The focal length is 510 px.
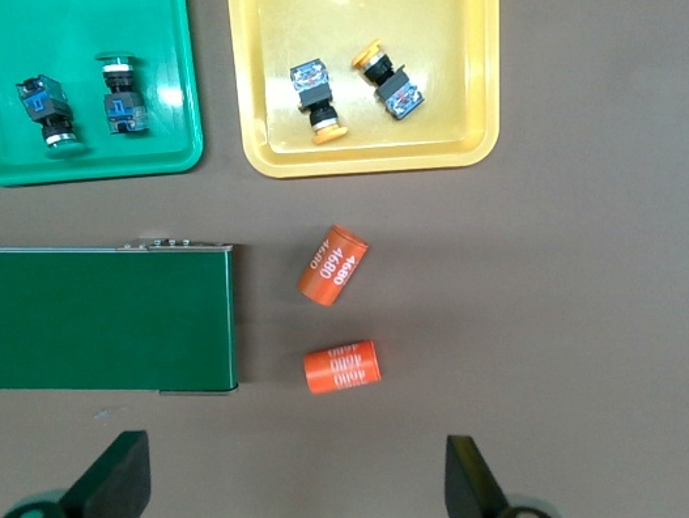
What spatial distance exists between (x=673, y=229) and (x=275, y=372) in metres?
0.48

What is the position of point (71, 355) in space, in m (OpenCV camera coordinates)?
(-0.286, 0.101, 0.520)

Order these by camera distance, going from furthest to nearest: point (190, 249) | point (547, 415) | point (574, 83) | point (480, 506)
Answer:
point (547, 415), point (574, 83), point (190, 249), point (480, 506)

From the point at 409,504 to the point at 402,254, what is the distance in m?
0.32

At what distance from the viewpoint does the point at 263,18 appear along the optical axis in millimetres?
523

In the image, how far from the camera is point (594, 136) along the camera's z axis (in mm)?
550

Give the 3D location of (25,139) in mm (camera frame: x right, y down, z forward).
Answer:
(-350, -131, 544)

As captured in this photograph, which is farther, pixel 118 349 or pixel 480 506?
pixel 118 349

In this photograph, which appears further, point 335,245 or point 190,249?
point 335,245

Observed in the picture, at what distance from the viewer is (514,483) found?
0.63 meters

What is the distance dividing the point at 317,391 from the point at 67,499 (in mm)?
469

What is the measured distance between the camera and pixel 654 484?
0.64 metres

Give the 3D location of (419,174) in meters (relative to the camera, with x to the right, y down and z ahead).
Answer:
(0.081, -0.092, 0.557)

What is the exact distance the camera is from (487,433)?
2.030ft

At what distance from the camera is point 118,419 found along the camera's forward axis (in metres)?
0.61

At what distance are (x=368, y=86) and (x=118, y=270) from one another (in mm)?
320

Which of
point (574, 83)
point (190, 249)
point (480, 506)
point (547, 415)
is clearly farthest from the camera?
point (547, 415)

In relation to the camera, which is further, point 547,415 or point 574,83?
point 547,415

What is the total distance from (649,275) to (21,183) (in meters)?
0.70

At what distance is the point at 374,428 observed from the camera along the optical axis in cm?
61.6

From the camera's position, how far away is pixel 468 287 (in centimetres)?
58.2

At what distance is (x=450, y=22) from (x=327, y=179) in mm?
206

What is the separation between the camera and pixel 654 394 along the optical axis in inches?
24.03
